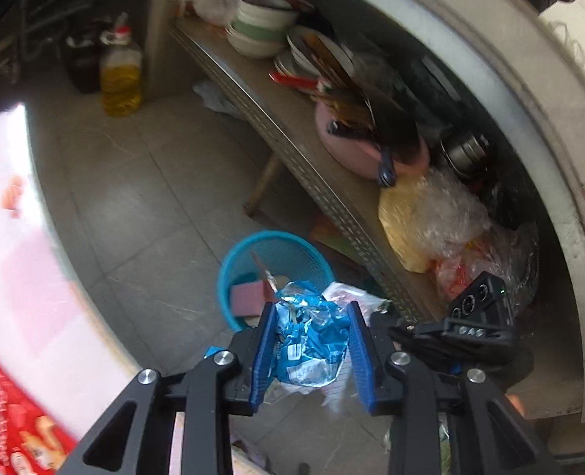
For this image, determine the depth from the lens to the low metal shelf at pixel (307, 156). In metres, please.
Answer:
0.465 metres, roughly.
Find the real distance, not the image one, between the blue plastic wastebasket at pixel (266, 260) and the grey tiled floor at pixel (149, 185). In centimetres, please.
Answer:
Somewhere around 43.5 centimetres.
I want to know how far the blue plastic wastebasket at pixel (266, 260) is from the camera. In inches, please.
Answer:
Roughly 24.0 inches from the viewpoint.
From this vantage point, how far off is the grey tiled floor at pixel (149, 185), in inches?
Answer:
Around 26.8 inches.
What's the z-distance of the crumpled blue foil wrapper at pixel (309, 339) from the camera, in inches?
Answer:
Approximately 4.9 inches.
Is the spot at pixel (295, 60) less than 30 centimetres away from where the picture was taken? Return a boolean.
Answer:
False
